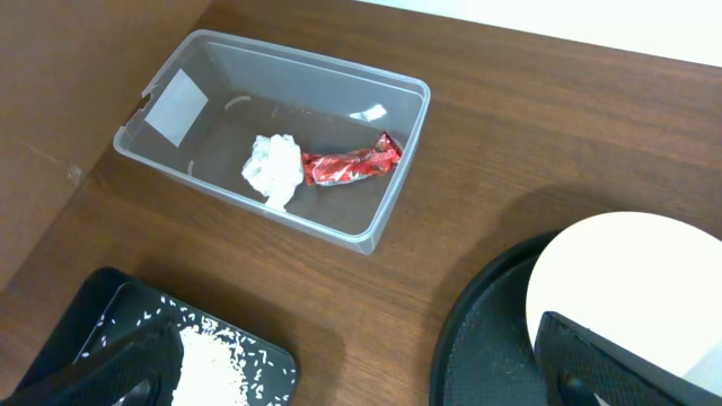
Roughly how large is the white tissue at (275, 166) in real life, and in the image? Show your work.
Physical size ~ 7.9 cm
Opposite edges: (264, 194), (289, 135)
Size in the image = sqrt((289 - 264)**2 + (194 - 135)**2) = 64 px
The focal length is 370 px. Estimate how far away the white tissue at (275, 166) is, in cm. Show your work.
Depth = focal length * physical size / size in the image = 370 * 7.9 / 64 = 45.7 cm
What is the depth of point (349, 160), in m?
0.43
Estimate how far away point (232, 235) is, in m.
0.45
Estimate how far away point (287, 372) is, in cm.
37.9
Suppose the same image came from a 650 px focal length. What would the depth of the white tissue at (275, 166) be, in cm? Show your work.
Depth = focal length * physical size / size in the image = 650 * 7.9 / 64 = 80.2 cm
